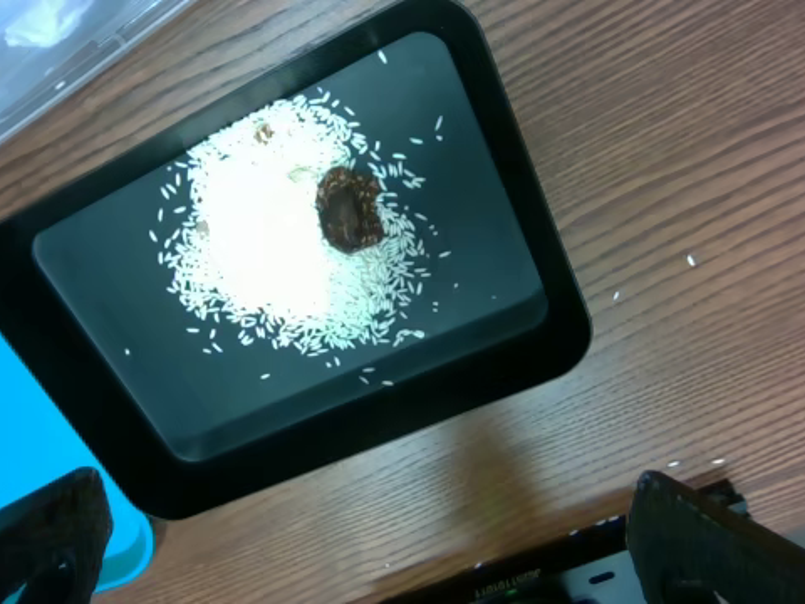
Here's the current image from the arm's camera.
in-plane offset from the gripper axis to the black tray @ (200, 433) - left 0.105 m, then down 0.147 m
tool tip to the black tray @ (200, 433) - 0.271 m
